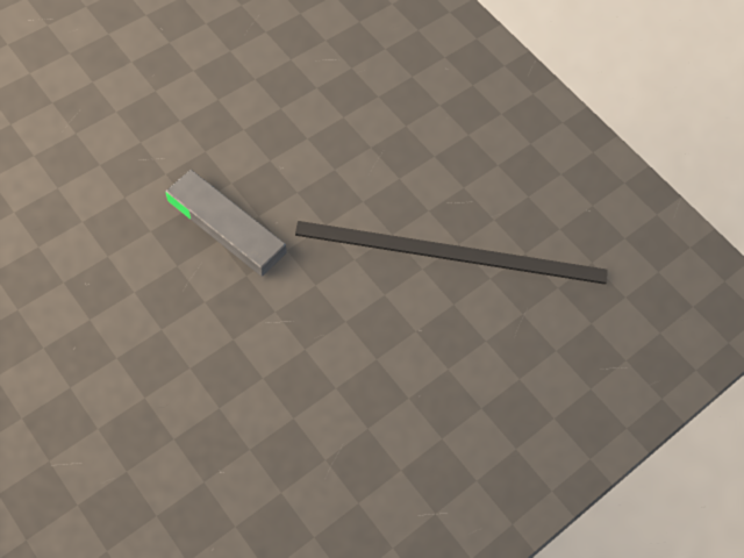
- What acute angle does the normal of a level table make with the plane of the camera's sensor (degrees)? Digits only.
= 63
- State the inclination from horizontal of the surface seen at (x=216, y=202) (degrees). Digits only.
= 0
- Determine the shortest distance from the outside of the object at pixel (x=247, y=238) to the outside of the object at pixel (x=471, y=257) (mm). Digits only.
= 15
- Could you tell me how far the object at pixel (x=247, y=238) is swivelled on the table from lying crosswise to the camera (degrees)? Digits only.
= 40
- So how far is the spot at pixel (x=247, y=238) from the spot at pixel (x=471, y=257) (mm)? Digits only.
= 154
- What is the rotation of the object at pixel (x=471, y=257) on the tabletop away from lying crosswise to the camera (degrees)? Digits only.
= 8
